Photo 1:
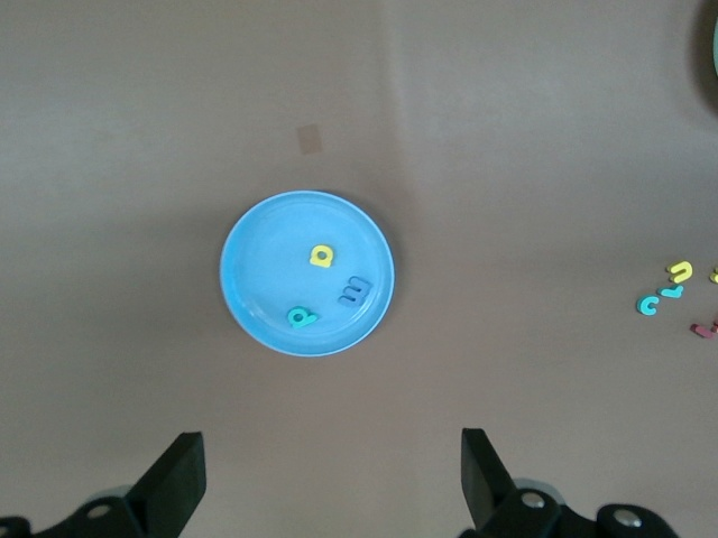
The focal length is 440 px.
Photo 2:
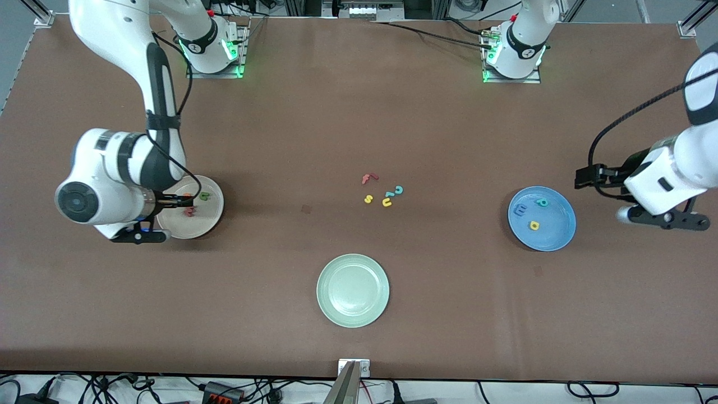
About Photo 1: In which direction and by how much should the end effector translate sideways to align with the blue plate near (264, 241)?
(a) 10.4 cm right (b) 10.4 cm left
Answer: (b)
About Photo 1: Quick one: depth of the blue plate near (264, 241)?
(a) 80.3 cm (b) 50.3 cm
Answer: (b)
